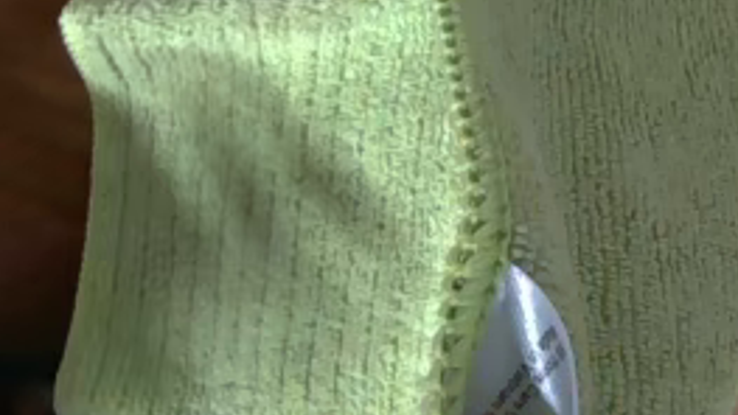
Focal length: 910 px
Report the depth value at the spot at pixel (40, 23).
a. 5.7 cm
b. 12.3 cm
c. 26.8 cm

c.

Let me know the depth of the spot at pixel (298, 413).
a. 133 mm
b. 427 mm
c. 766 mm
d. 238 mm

d.

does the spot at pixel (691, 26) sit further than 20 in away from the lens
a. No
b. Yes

a.

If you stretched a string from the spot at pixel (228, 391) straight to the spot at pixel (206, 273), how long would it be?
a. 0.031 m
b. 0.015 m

a.

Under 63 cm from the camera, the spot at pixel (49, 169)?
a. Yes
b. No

a.

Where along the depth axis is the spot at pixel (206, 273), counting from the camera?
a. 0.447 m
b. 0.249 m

b.

